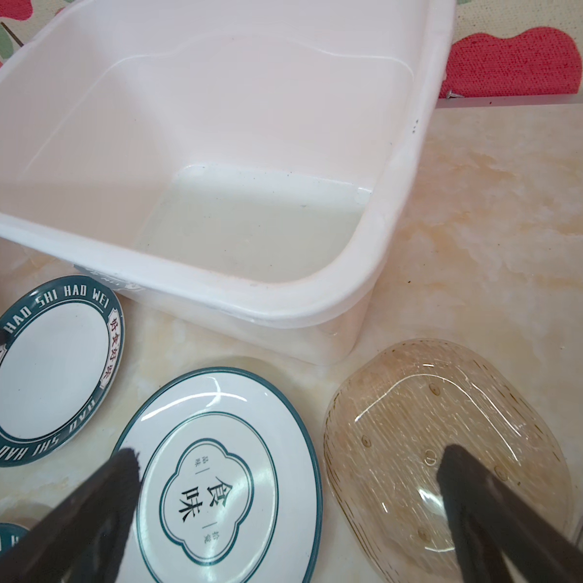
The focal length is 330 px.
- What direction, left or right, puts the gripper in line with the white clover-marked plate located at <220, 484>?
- left
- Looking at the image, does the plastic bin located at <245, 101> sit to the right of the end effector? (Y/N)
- N
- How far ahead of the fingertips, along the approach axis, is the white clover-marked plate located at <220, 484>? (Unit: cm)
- 10.3 cm
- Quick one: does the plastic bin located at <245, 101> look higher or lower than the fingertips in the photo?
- higher
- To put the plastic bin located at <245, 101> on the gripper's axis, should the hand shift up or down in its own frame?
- up
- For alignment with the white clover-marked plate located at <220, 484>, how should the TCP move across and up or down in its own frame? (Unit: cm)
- 5.2 cm to the left; 16.9 cm down
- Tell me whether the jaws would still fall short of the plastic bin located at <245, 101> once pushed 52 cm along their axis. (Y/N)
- N
